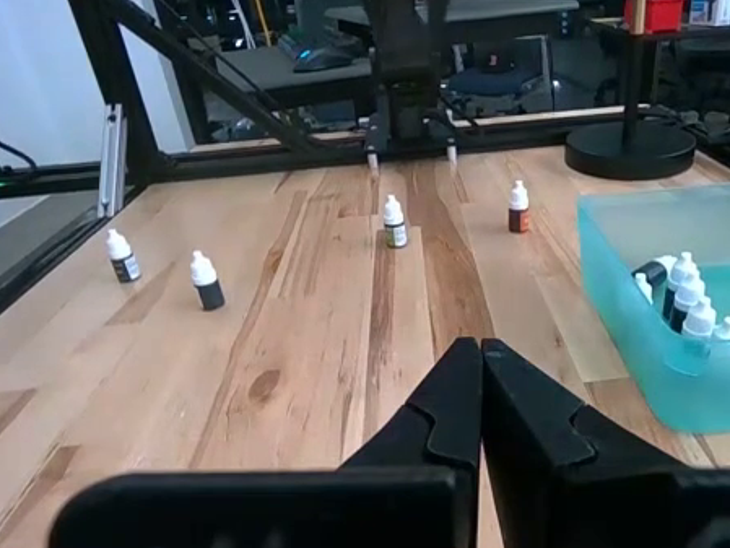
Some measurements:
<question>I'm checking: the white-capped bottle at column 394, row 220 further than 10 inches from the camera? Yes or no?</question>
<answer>Yes.</answer>
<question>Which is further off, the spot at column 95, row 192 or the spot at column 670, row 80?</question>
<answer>The spot at column 670, row 80 sits farther back.</answer>
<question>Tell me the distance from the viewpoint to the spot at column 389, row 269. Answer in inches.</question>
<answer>18.2 inches from the camera.</answer>
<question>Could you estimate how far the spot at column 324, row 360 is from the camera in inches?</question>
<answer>I'd say 14.4 inches.</answer>
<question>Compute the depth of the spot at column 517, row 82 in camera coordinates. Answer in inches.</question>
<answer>124.2 inches from the camera.</answer>
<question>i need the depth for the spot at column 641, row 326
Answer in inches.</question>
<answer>I'd estimate 10.7 inches.</answer>
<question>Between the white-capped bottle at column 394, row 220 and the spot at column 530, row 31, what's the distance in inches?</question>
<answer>Approximately 34.0 inches.</answer>
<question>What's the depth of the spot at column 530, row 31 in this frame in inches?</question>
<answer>Looks like 44.3 inches.</answer>
